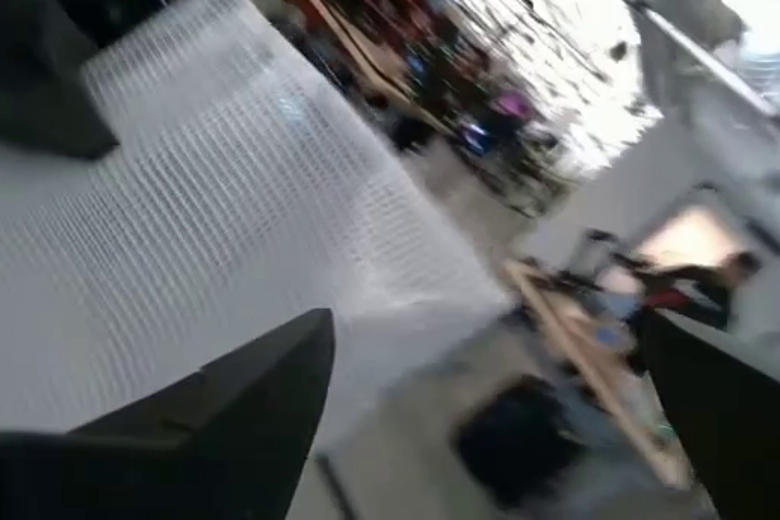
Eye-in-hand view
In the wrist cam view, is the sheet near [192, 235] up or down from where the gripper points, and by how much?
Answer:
Up 0.002 metres
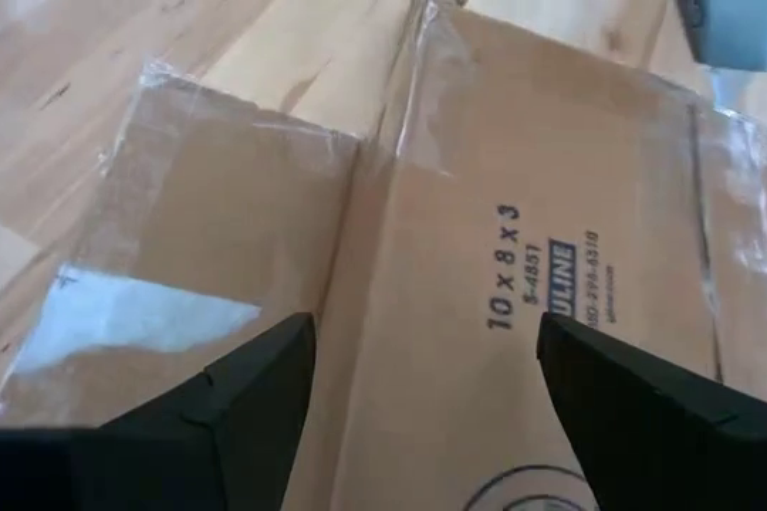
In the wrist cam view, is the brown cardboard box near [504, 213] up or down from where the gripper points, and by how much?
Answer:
Up 0.020 metres
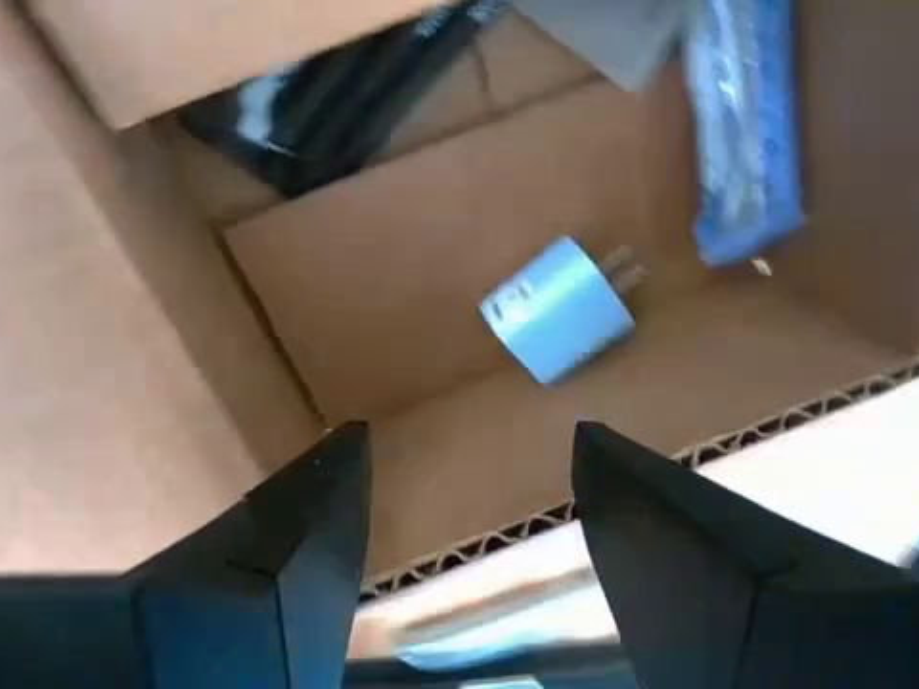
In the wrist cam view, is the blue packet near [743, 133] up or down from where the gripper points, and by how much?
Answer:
Up 0.049 metres
